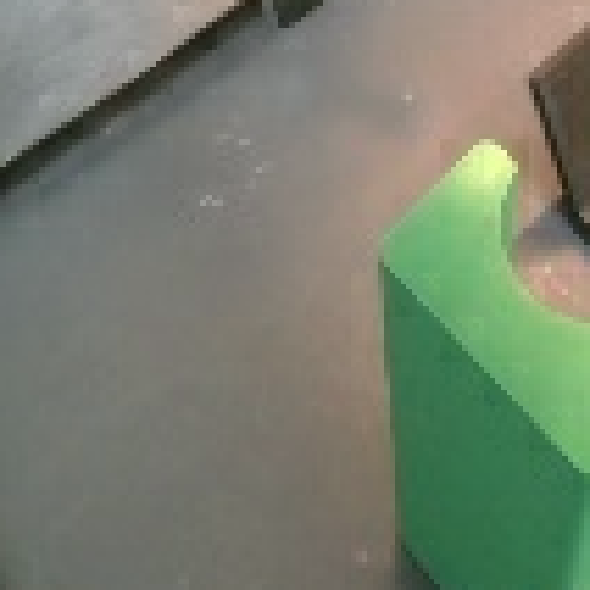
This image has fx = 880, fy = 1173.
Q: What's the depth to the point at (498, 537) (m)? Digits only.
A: 0.198
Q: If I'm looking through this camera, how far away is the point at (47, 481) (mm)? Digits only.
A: 284
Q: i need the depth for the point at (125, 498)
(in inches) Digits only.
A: 10.9
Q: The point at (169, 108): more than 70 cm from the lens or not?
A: nope
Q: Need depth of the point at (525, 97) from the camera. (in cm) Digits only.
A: 33.7
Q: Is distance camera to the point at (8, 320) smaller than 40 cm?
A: yep
